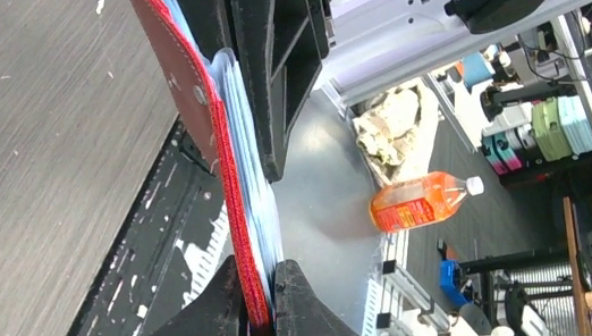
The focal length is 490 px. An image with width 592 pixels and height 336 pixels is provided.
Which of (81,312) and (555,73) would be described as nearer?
(81,312)

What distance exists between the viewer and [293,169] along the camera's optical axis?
0.81 meters

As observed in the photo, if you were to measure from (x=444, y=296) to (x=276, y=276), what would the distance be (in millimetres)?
3531

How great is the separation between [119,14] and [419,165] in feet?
2.28

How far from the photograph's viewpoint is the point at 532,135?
4815mm

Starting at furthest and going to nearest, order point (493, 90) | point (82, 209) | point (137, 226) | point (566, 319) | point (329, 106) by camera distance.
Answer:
point (566, 319), point (493, 90), point (329, 106), point (137, 226), point (82, 209)

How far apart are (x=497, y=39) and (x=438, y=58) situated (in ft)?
0.33

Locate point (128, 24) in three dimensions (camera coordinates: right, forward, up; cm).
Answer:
(-21.0, 61.5, 17.9)

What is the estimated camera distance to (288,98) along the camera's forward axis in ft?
0.72

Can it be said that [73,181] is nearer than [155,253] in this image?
Yes

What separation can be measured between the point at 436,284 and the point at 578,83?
2.50m

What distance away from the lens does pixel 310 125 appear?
0.89 metres

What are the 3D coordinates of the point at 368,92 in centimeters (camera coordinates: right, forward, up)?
(13.9, 98.9, 14.6)

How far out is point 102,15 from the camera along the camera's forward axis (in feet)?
1.92

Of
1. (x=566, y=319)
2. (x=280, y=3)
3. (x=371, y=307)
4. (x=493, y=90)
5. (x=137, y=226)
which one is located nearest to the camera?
(x=280, y=3)

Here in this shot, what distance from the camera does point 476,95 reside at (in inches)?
64.74

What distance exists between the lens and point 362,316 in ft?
2.77

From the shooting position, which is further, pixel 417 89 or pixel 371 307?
pixel 417 89

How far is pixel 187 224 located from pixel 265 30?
0.45 meters

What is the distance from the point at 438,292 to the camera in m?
3.29

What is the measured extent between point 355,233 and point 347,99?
0.28 meters

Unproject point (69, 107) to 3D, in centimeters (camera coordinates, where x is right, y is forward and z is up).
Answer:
(-24.1, 51.1, 6.4)

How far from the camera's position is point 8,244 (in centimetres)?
41.8
